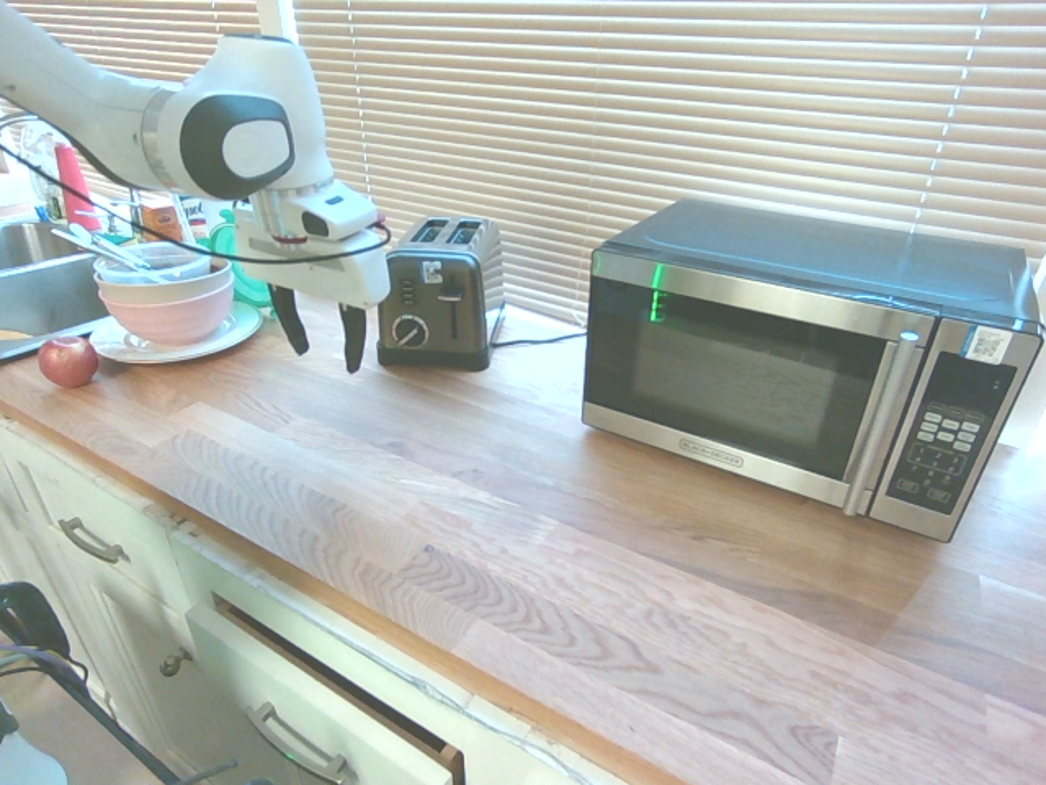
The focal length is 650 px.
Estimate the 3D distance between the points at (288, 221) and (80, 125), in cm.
18.1
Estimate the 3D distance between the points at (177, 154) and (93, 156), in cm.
11.0
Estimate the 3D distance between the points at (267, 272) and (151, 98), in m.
0.23
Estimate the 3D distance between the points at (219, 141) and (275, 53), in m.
0.11
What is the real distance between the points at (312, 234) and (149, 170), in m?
0.15
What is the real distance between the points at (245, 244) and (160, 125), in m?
0.21
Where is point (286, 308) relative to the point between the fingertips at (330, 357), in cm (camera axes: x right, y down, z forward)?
-4.5, -5.7, -2.3
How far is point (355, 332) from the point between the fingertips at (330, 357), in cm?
7.6
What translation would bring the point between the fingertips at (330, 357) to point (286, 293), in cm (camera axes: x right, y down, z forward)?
-4.1, -7.2, -3.5
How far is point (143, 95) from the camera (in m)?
0.55
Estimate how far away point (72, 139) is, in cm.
57.0
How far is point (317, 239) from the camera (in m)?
0.66
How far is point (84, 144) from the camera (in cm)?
57.1
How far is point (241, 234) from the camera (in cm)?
73.2
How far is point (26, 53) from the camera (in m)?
0.49
